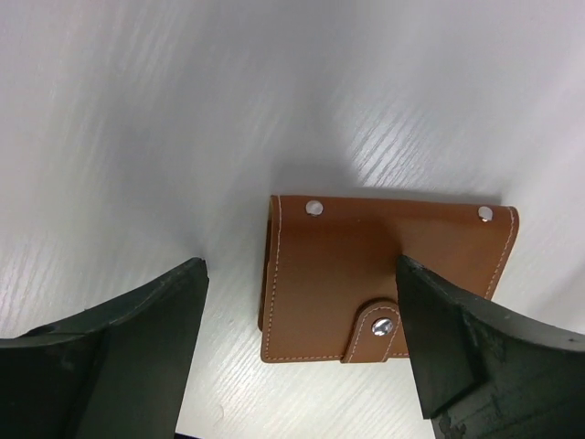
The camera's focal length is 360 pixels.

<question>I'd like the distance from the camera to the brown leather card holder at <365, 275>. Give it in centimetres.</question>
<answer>14.8 centimeters</answer>
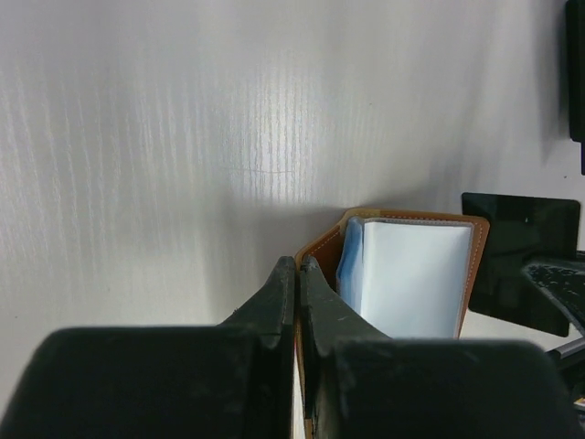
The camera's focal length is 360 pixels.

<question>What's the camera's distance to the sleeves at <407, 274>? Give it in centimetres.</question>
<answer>18.8 centimeters</answer>
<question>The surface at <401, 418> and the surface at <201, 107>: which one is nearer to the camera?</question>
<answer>the surface at <401, 418></answer>
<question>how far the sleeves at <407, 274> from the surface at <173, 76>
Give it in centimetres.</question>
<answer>14.6 centimeters</answer>
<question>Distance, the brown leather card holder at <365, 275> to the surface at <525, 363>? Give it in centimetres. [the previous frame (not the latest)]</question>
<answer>8.7 centimeters</answer>
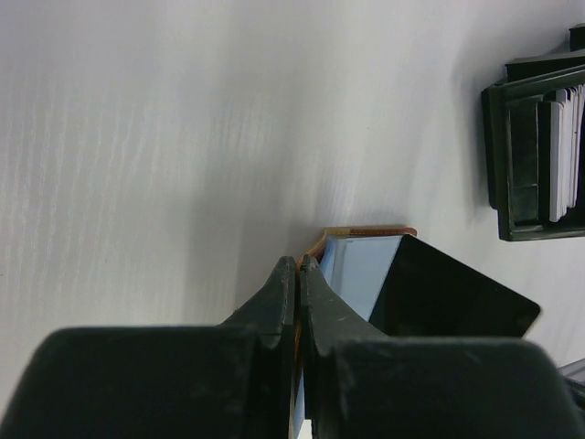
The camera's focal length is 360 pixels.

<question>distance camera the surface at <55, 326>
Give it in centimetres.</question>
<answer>15.0 centimeters</answer>
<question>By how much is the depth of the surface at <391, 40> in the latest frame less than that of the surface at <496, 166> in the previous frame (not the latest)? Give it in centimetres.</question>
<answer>3.9 centimeters</answer>
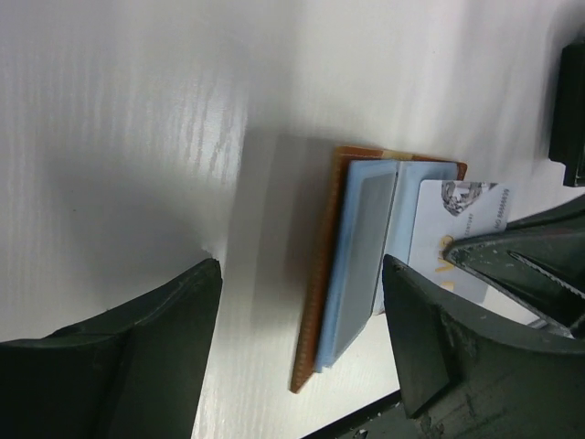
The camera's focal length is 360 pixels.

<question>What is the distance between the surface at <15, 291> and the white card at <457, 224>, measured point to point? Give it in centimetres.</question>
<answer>21.1 centimeters</answer>
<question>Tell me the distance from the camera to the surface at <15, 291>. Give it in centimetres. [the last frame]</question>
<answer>11.1 centimeters</answer>
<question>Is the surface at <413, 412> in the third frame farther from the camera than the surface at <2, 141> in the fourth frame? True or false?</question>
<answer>false</answer>
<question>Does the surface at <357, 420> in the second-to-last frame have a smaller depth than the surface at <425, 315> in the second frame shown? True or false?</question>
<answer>true</answer>
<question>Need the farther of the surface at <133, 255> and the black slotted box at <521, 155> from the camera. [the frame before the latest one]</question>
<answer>the black slotted box at <521, 155></answer>
